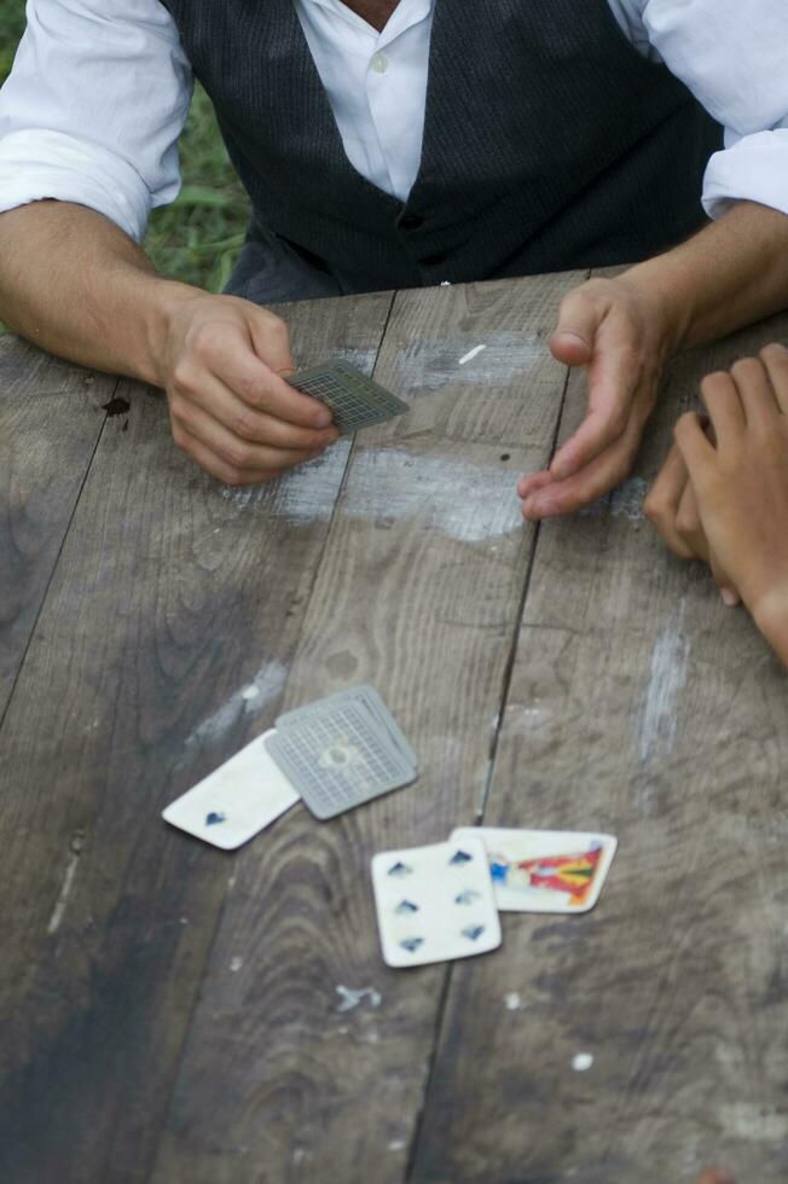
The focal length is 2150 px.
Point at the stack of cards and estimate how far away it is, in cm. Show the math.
Location: (301, 768)
Edge pixels: (173, 824), (398, 727)
Span in pixels = sqrt((398 - 173)^2 + (824 - 727)^2) = 245 px
Actual span ≈ 12.6 cm
Distance = focal length * actual span / span in pixels = 2150 * 12.6 / 245 = 110.6 cm
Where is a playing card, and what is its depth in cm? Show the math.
Location: (544, 866)
Edge pixels: (452, 841), (606, 875)
Span in pixels = sqrt((606 - 452)^2 + (875 - 841)^2) = 158 px
Actual span ≈ 7.6 cm
Distance = focal length * actual span / span in pixels = 2150 * 7.6 / 158 = 103.4 cm
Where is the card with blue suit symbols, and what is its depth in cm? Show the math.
Location: (434, 903)
Edge pixels: (378, 927), (491, 880)
Span in pixels = sqrt((491 - 378)^2 + (927 - 880)^2) = 122 px
Actual span ≈ 5.9 cm
Distance = focal length * actual span / span in pixels = 2150 * 5.9 / 122 = 104.0 cm
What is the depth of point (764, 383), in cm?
124.5
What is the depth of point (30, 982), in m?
1.05
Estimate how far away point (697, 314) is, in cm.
131.9
